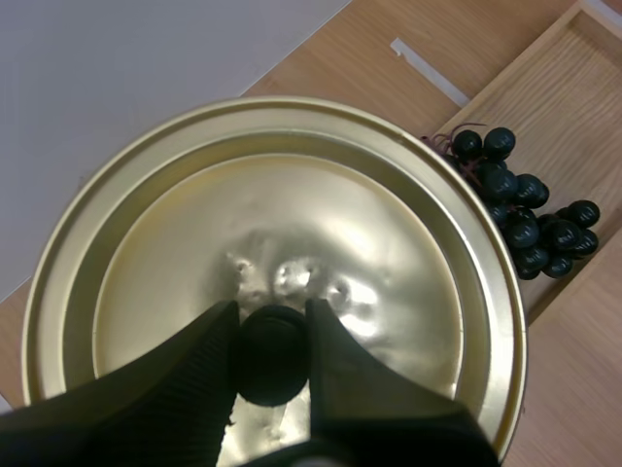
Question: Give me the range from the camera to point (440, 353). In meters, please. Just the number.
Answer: 0.147

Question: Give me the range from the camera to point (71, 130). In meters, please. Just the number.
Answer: 0.333

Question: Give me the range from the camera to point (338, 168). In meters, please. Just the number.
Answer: 0.152

